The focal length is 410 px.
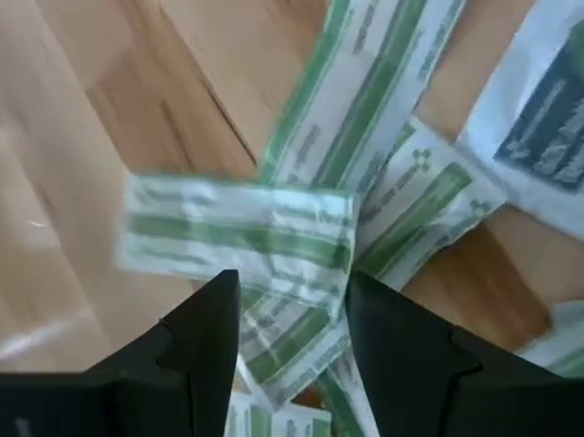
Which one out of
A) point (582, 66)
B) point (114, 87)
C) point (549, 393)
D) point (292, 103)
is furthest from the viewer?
point (114, 87)

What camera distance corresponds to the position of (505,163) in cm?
10.5

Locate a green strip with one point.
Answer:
(236, 232)

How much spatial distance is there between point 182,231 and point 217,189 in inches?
0.76

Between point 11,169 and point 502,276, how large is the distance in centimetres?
18.3

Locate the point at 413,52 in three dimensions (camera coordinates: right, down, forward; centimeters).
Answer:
(3.2, -4.4, 11.1)

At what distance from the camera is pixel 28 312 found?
16.2 cm

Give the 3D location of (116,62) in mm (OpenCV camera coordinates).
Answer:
(-63, -56, 143)

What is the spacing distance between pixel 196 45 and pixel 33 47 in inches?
3.00

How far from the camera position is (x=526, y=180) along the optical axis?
10.3 cm

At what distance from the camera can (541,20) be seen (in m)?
0.101

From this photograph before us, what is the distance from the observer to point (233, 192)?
129 millimetres

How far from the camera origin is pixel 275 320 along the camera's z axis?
123 millimetres

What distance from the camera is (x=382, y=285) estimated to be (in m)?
0.095

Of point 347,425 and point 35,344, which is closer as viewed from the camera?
point 347,425

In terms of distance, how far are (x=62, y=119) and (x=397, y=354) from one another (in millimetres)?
147

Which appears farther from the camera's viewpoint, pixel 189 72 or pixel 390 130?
pixel 189 72

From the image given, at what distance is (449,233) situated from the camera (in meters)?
0.110
